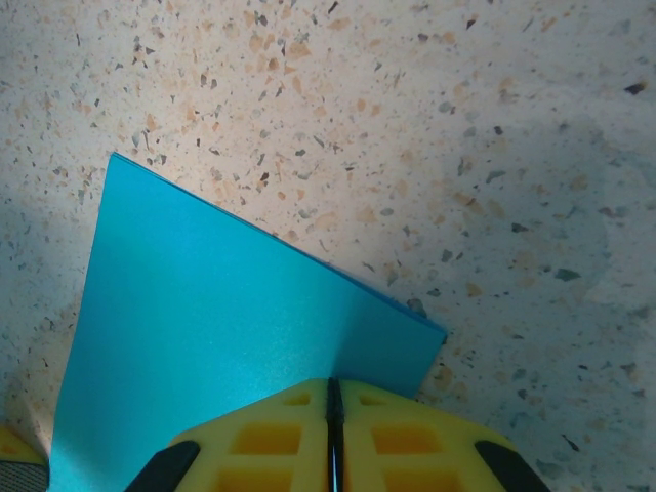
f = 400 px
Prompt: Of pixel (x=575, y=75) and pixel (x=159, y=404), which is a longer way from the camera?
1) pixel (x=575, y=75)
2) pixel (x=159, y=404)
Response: 2) pixel (x=159, y=404)

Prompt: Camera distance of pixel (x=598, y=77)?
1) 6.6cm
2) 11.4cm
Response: 1) 6.6cm

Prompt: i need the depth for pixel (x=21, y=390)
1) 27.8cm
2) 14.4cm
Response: 2) 14.4cm

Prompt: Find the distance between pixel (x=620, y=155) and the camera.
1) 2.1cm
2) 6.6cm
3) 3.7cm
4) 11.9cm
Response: 2) 6.6cm

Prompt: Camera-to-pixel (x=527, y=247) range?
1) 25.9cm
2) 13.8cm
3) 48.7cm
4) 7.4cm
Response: 4) 7.4cm

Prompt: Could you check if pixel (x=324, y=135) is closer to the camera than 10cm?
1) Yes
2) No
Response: 1) Yes

